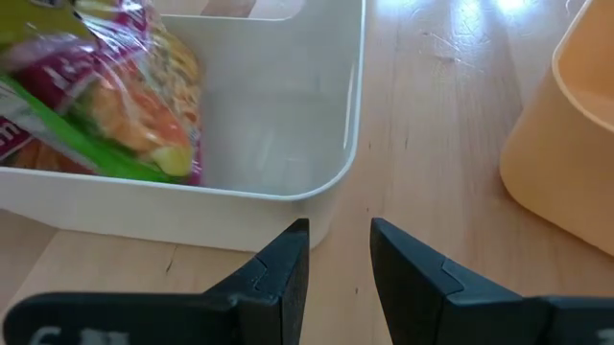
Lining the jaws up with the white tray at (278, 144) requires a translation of 0.031 metres left and 0.004 metres up.
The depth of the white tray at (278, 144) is 0.210 metres.
